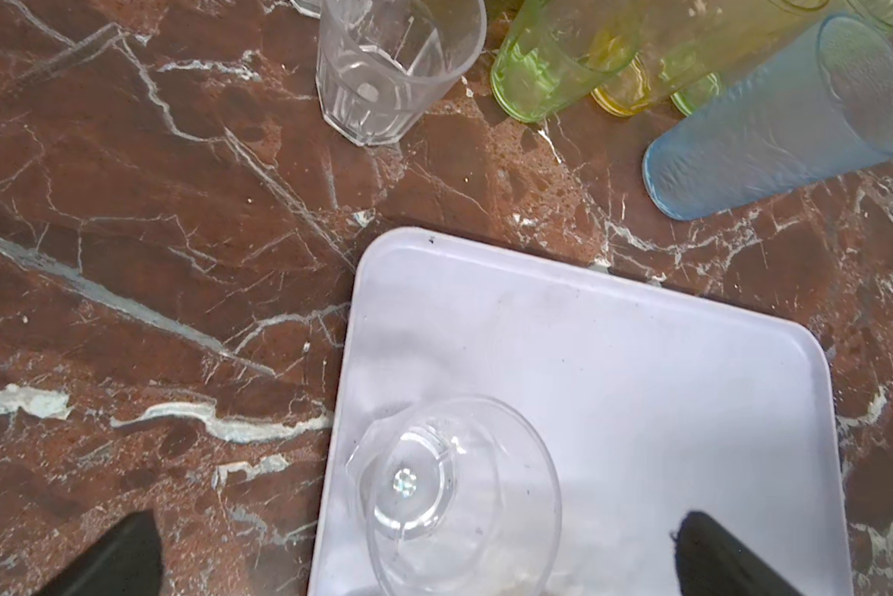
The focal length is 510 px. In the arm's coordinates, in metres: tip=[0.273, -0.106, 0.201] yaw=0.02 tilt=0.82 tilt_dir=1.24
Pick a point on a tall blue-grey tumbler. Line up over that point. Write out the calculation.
Tall blue-grey tumbler: at (818, 116)
Where the gripper would land: (288, 464)
Error right in the image ~ 0.250 m
Error up in the image ~ 0.165 m
Image right, in the arm's axes = (cos(yaw), sin(yaw)) = (cos(0.02), sin(0.02)) = (1.000, 0.020)
Image up, in the arm's axes = (-sin(yaw), cos(yaw)) = (-0.020, 1.000)
Move = error right * image right + error up * image up = 0.250 * (1.000, 0.020) + 0.165 * (-0.020, 1.000) = (0.247, 0.170) m
Goal = tip + move = (0.273, -0.106) + (0.247, 0.170) = (0.520, 0.064) m
Distance to move = sqrt(0.247**2 + 0.170**2) = 0.300 m
Lined up before the move (within 0.02 m)? 0.300 >= 0.02, so no
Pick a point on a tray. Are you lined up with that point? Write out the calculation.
Tray: at (671, 392)
Where the gripper would land: (288, 464)
Error right in the image ~ 0.259 m
Error up in the image ~ 0.036 m
Image right, in the arm's axes = (cos(yaw), sin(yaw)) = (cos(0.02), sin(0.02)) = (1.000, 0.020)
Image up, in the arm's axes = (-sin(yaw), cos(yaw)) = (-0.020, 1.000)
Move = error right * image right + error up * image up = 0.259 * (1.000, 0.020) + 0.036 * (-0.020, 1.000) = (0.258, 0.041) m
Goal = tip + move = (0.273, -0.106) + (0.258, 0.041) = (0.531, -0.065) m
Distance to move = sqrt(0.258**2 + 0.041**2) = 0.261 m
Lined up (within 0.02 m)? 0.261 >= 0.02, so no
